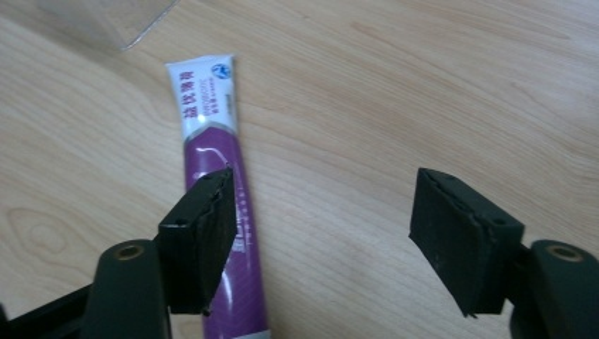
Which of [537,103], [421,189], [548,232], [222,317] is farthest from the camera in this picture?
[537,103]

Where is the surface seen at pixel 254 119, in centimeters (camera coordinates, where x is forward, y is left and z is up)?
(20.0, 2.9, 3.2)

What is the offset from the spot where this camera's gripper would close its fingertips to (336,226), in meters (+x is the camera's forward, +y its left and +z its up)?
(0.060, -0.012, -0.026)

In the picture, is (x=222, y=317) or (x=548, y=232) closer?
(x=222, y=317)

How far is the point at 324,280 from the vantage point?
16.2 centimetres

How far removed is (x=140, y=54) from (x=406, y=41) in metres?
0.193

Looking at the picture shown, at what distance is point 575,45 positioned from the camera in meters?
0.215

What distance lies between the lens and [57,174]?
18.8 cm

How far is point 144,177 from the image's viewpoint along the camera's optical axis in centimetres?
18.6

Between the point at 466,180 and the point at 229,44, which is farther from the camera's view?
the point at 229,44

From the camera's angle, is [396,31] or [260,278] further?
[396,31]

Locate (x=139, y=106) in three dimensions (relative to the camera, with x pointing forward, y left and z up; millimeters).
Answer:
(205, 107, 42)

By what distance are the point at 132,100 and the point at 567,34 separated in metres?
0.310

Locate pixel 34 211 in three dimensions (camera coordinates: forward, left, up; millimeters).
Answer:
(179, 156, -25)

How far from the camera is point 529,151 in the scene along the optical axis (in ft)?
0.614

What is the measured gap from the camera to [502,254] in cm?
6.6

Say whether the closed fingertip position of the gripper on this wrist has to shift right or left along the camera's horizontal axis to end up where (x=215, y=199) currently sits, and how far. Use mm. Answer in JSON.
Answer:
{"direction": "left", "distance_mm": 31}

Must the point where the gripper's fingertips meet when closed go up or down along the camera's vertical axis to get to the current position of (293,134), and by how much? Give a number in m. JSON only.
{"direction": "up", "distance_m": 0.028}

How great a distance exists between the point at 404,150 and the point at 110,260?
0.546ft

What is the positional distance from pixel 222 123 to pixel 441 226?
13.2 cm

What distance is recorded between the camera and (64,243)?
0.564 feet

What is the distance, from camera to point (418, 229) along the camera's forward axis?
3.78 inches

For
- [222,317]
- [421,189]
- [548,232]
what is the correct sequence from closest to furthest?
[421,189]
[222,317]
[548,232]

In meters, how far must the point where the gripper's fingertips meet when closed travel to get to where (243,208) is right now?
0.068

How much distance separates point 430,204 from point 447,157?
11.3cm

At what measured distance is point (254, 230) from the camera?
0.164 m

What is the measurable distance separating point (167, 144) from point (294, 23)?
12.9 cm
